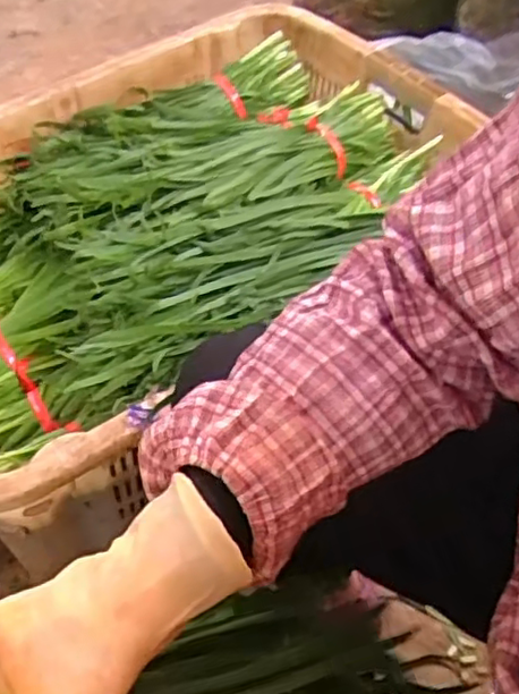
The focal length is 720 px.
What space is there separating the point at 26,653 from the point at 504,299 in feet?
0.84

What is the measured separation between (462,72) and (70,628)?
3.438ft

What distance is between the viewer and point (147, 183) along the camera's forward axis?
75.8 cm

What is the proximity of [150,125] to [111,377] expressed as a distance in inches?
14.69

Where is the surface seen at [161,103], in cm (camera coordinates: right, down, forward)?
(-12.5, -30.2, 90.4)

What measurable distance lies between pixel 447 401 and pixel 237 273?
0.32 meters

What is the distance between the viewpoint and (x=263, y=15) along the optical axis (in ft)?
3.08

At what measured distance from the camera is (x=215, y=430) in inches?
14.05

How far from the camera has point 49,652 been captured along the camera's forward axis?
0.967ft

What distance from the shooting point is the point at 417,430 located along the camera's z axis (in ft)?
1.29

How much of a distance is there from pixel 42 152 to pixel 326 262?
1.219 ft

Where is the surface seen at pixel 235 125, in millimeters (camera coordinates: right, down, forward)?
(-33, -265, 884)

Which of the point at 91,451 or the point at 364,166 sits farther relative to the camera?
the point at 364,166

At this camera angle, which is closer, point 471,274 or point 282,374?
point 471,274

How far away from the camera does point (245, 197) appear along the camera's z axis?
75.5 cm

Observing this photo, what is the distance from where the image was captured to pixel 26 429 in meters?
0.69

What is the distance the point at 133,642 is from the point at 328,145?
2.089ft

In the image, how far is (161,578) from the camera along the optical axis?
32.0 cm

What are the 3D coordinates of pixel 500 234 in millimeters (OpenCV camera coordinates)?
(102, -48, 334)

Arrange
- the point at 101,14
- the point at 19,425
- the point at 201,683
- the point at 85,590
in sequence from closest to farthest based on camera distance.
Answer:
the point at 85,590
the point at 201,683
the point at 19,425
the point at 101,14

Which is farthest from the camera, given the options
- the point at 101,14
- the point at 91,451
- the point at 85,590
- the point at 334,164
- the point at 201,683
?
the point at 101,14

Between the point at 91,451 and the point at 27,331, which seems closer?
the point at 91,451

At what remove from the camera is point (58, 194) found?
2.493 ft
